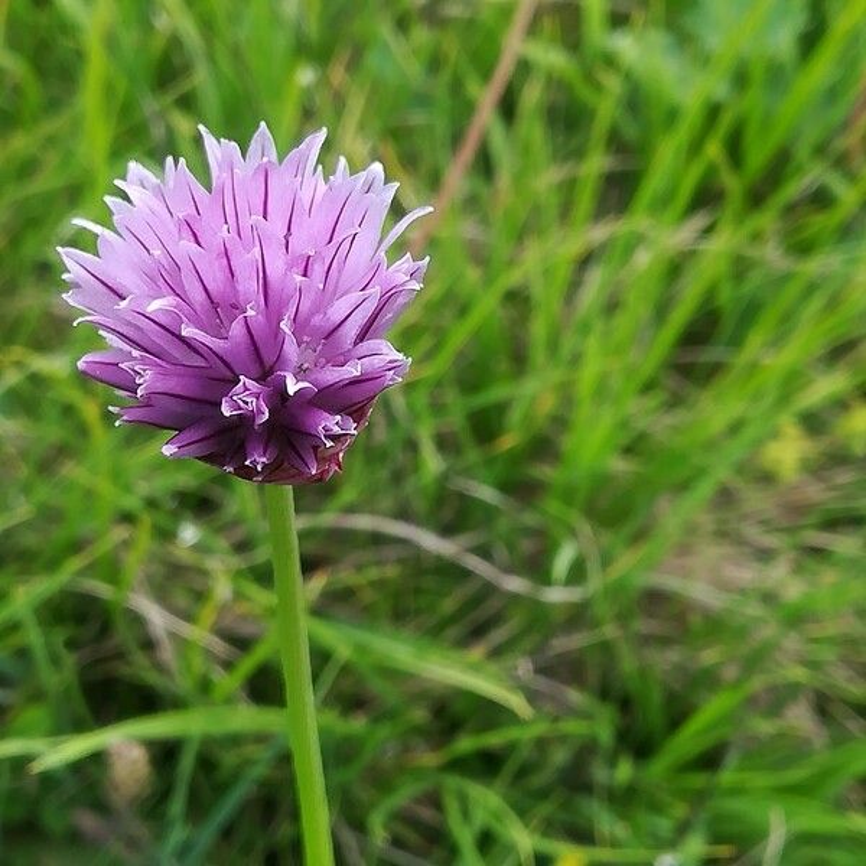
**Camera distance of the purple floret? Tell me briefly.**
0.164 metres.

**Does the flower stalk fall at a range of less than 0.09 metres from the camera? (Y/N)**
N

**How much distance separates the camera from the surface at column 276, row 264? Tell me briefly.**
0.165 metres, roughly.

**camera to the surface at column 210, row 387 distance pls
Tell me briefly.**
Approximately 0.165 metres.

